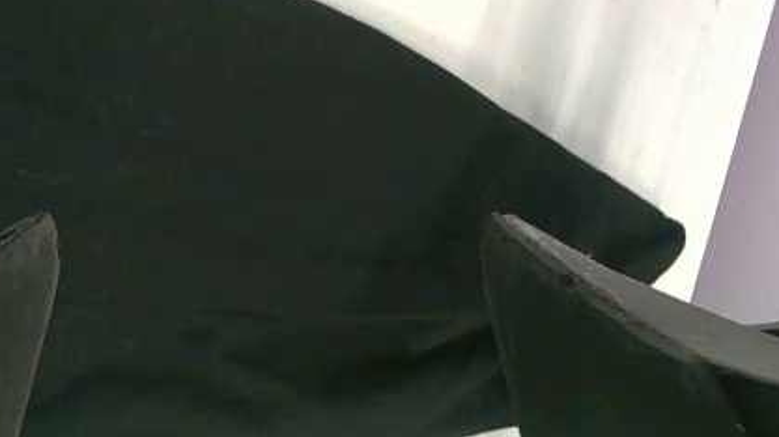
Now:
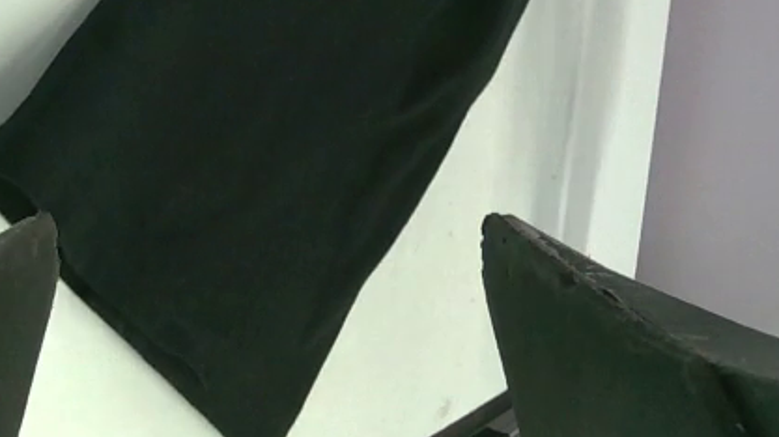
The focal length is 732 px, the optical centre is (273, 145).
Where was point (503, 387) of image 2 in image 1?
out of view
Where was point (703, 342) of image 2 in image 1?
on the gripper
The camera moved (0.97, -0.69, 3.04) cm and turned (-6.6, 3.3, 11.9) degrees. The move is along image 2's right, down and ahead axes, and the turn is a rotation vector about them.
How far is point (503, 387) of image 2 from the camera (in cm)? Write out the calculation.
In image 1: out of view, so can't triangulate
Depth: about 55.7 cm
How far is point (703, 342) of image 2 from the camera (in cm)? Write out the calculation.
In image 1: it moves with the camera, so can't triangulate
Depth: about 8.1 cm
